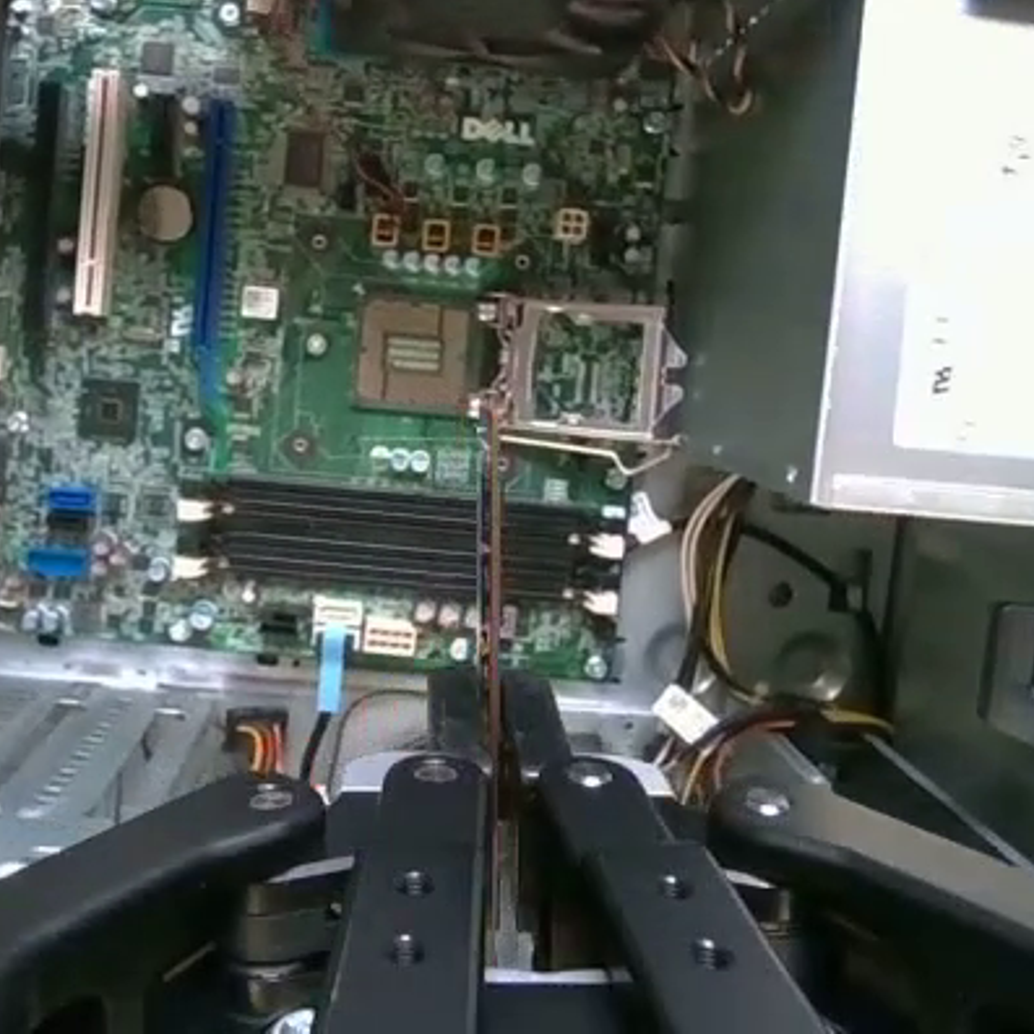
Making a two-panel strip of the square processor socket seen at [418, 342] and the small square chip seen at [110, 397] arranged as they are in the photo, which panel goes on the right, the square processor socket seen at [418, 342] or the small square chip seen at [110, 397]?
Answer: The square processor socket.
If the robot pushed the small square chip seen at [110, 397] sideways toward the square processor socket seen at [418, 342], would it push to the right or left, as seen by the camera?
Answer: Right.
